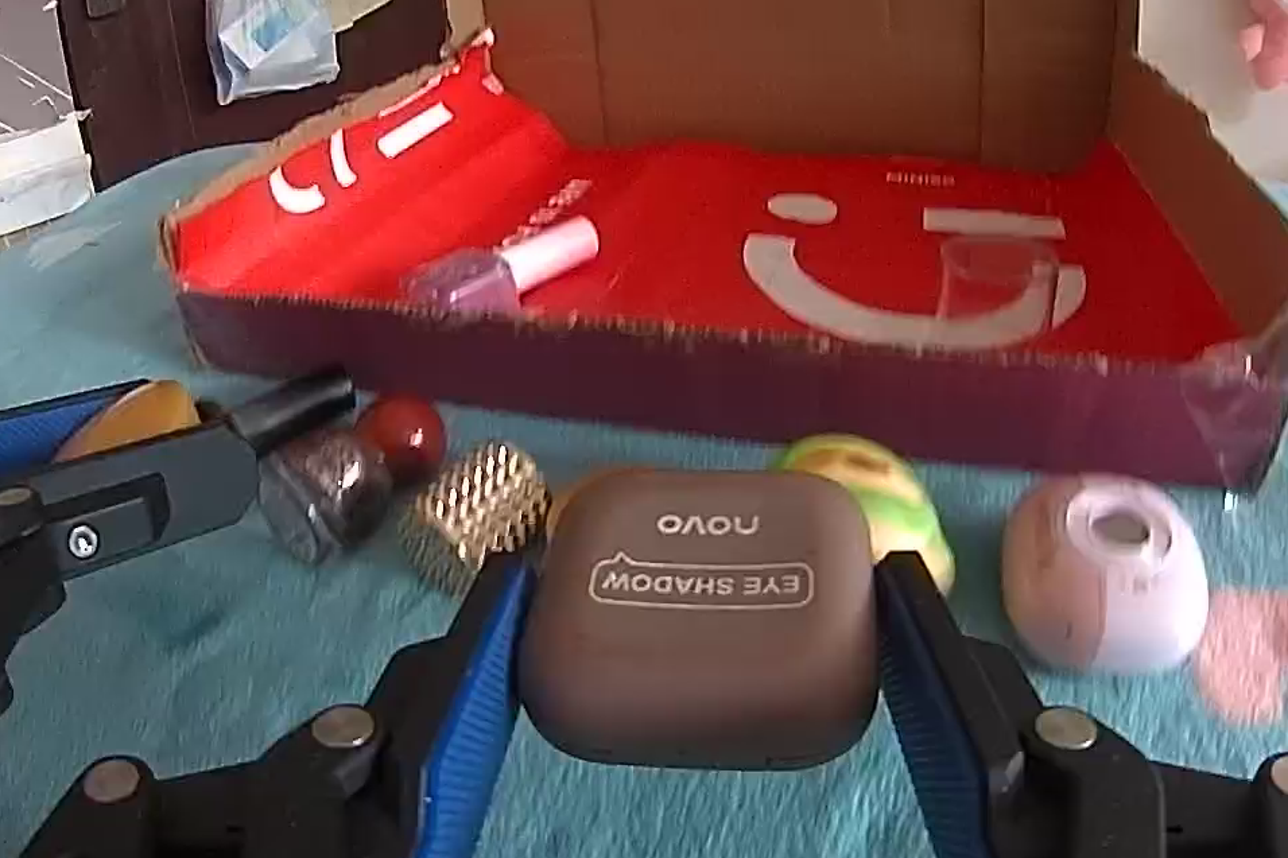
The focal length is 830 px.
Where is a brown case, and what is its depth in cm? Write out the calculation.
Pixel: (701, 627)
Endpoints: (527, 620), (873, 620)
Size in pixels = 873 - 527 = 346 px
True size ≈ 4.4 cm
Depth = focal length * true size / size in pixels = 830 * 4.4 / 346 = 10.6 cm
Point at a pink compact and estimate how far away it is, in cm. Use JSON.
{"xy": [1105, 571], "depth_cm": 14.5}
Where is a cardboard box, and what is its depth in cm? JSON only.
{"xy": [806, 31], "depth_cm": 40.1}
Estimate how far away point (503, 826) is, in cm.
13.0
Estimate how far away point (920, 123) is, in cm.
40.7
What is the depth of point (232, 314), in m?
0.24
